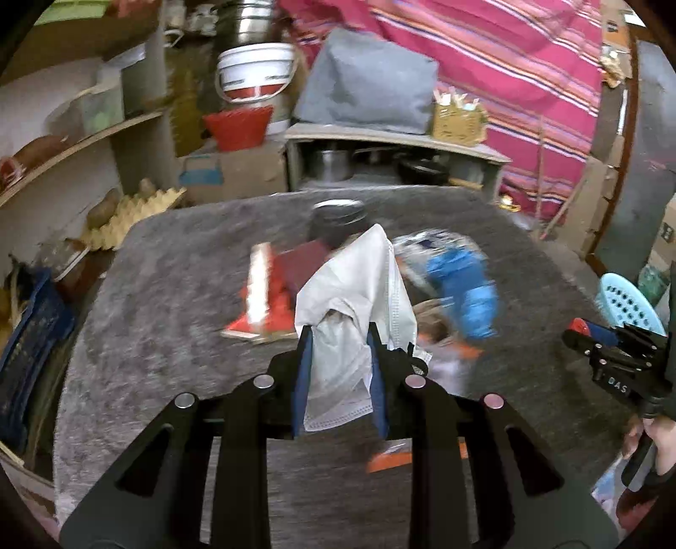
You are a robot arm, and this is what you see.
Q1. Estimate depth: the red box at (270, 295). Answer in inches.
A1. Looks like 9 inches.

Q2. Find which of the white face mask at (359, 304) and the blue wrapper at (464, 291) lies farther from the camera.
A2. The blue wrapper is the more distant one.

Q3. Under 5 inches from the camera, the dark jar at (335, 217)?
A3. no

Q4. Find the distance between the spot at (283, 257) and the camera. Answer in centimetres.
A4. 26 centimetres from the camera.

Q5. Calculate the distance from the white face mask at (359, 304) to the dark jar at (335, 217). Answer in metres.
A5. ~0.16 metres

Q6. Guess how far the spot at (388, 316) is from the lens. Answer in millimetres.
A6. Its depth is about 134 millimetres.

